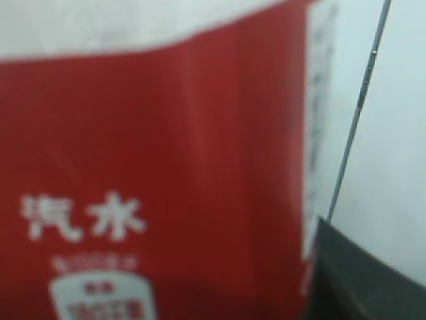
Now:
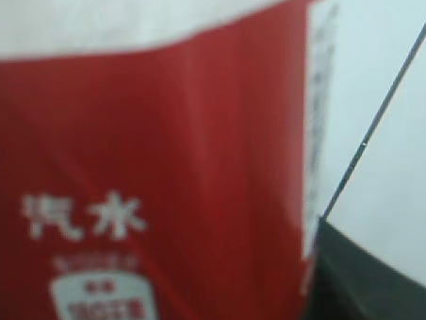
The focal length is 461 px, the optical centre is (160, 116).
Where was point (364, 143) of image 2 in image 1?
[375, 51]
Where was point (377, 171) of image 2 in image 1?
[396, 77]
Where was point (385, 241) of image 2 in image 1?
[422, 151]
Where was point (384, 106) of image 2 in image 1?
[388, 3]
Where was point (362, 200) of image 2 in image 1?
[387, 113]
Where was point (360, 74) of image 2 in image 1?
out of view
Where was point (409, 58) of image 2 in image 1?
out of view
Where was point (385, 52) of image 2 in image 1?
out of view
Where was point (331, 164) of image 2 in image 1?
[344, 83]
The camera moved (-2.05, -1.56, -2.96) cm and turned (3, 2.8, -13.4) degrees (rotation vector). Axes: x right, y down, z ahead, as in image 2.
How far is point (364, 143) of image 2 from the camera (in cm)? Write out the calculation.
In image 1: (375, 51)
Lens distortion: small
Corrected for the turn = (375, 51) rotated by (-3, -2.8, 13.4) degrees = (354, 124)
Parallax in y = 124 - 143 = -19 px
Pixels from centre = 124 - 116 = 8 px
Depth = (focal length * move down - pixels from centre * move ahead) / parallax = (461 * (-1.56) - 8 * (-2.96)) / (-19) = (-719.16 - (-23.68)) / (-19) = -695.48 / (-19) = 36.6 cm
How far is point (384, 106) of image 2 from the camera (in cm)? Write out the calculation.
In image 1: (388, 3)
Lens distortion: small
Corrected for the turn = (388, 3) rotated by (-3, -2.8, 13.4) degrees = (375, 82)
Parallax in y = 82 - 106 = -24 px
Pixels from centre = 82 - 116 = -34 px
Depth = (focal length * move down - pixels from centre * move ahead) / parallax = (461 * (-1.56) - (-34) * (-2.96)) / (-24) = (-719.16 - 100.64) / (-24) = -819.8 / (-24) = 34.2 cm
